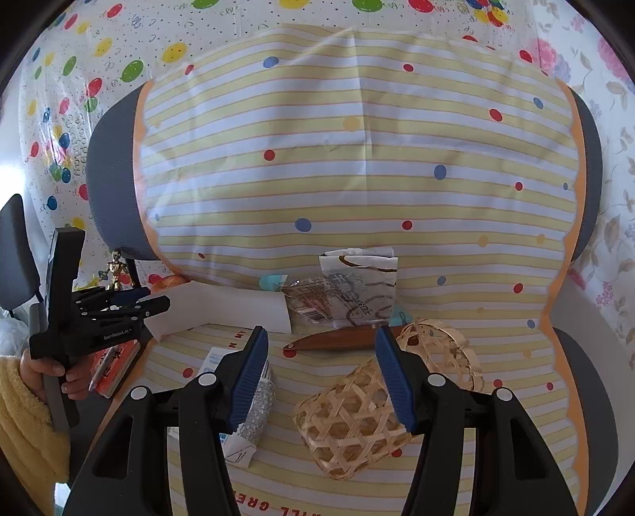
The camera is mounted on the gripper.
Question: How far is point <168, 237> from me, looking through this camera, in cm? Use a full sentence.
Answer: Point <168, 237> is at a depth of 26.8 cm.

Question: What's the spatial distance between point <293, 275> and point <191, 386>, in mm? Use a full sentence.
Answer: The segment joining point <293, 275> and point <191, 386> has a length of 198 mm.

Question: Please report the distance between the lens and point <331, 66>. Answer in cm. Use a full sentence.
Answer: In camera coordinates, point <331, 66> has a depth of 16.0 cm.

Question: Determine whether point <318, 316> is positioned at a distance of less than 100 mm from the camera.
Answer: No

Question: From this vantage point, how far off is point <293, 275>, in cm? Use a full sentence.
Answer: The depth of point <293, 275> is 26.3 cm.

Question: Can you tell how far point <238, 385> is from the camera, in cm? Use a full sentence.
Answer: Point <238, 385> appears at a camera distance of 7.6 cm.

